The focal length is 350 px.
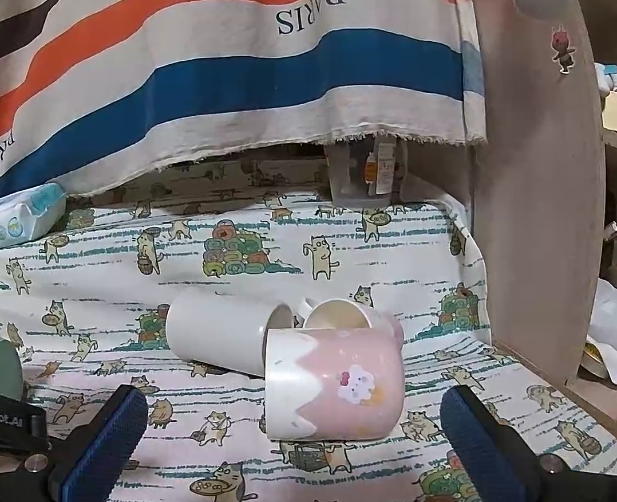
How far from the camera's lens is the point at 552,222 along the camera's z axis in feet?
0.968

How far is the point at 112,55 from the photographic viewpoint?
1.126 ft

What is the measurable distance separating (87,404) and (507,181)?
0.508m

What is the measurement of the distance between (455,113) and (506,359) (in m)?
0.284

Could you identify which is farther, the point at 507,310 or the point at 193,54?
the point at 507,310

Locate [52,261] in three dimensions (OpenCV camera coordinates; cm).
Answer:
(-31.2, 0.5, 34.9)

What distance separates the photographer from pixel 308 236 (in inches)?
15.92

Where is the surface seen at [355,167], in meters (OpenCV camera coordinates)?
(0.054, -0.096, 0.394)

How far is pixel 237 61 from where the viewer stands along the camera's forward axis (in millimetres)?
345

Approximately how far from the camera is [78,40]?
13.06 inches

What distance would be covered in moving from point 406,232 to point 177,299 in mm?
281

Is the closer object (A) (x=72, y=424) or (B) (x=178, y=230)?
(A) (x=72, y=424)

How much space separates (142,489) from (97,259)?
27.7 centimetres

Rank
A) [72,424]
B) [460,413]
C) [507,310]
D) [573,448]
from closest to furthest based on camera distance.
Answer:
[460,413] → [573,448] → [72,424] → [507,310]

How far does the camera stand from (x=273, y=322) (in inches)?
12.36

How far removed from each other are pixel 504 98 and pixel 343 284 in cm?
29.9

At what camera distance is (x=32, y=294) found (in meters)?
0.352

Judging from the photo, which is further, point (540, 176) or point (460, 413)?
point (540, 176)

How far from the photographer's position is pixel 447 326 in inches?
17.38

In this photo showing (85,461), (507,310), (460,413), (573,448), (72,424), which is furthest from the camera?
(507,310)

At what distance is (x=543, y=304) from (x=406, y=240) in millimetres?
185

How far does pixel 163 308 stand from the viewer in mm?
391

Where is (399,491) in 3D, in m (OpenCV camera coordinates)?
(0.061, 0.153, 0.184)
